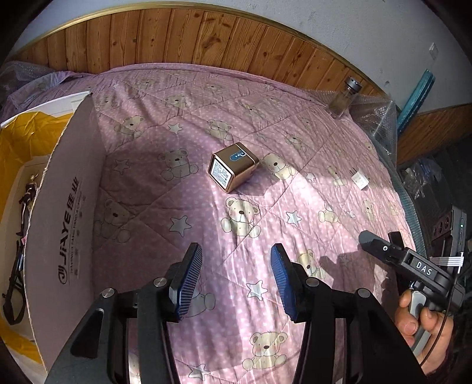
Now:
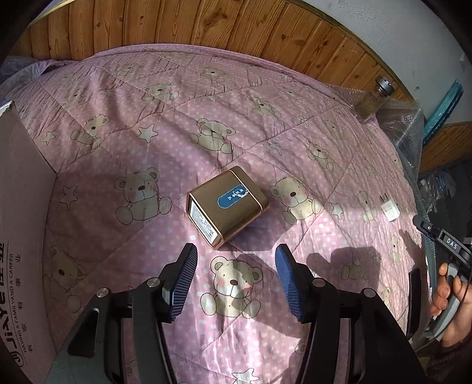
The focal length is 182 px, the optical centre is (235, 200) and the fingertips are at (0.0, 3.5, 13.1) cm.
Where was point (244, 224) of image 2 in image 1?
[244, 176]
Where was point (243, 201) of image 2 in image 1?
[244, 158]
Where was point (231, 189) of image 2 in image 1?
[236, 152]
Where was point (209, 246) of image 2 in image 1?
[223, 191]
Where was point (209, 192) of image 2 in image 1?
[224, 153]
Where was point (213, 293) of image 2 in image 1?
[228, 218]
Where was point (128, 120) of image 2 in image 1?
[158, 120]
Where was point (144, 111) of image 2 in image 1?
[169, 114]
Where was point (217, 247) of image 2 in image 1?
[229, 191]
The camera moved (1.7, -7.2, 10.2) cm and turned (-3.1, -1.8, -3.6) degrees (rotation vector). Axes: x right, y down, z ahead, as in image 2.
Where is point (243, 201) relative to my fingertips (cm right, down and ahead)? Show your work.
In image 1: (244, 158)
Lens distortion: small
Without the rotation = (244, 158) rotated by (3.1, 1.8, 3.6) degrees = (253, 148)
Shift in y = 148 - 201 = -53 px
Pixels from centre = 148 - 200 = -52 px
Depth = (focal length * move down - pixels from centre * move ahead) / shift = (182 * (-7.2) - (-52) * 10.2) / (-53) = (-1310.4 - (-530.4)) / (-53) = -780 / (-53) = 14.7 cm
Right of the camera = (x - centre x) * depth / focal length = (243 - 235) * 14.7 / 182 = 0.6 cm
Down from the camera = (y - centre y) * depth / focal length = (201 - 200) * 14.7 / 182 = 0.1 cm
From the fingertips = (right, down, depth) - fingertips = (0.6, 0.1, 14.7) - (0.0, 3.5, 13.1) = (0.6, -3.4, 1.6) cm
Between the fingers? no
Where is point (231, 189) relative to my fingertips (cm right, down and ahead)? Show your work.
In image 1: (236, 152)
Lens distortion: small
Without the rotation = (236, 152) rotated by (3.1, 1.8, 3.6) degrees = (245, 142)
Shift in y = 142 - 189 = -47 px
Pixels from centre = 142 - 200 = -58 px
Depth = (focal length * move down - pixels from centre * move ahead) / shift = (182 * (-7.2) - (-58) * 10.2) / (-47) = (-1310.4 - (-591.6)) / (-47) = -718.8 / (-47) = 15.3 cm
Right of the camera = (x - centre x) * depth / focal length = (231 - 235) * 15.3 / 182 = -0.3 cm
Down from the camera = (y - centre y) * depth / focal length = (189 - 200) * 15.3 / 182 = -0.9 cm
From the fingertips = (right, down, depth) - fingertips = (-0.3, -0.9, 15.3) - (0.0, 3.5, 13.1) = (-0.3, -4.4, 2.2) cm
Between the fingers? no
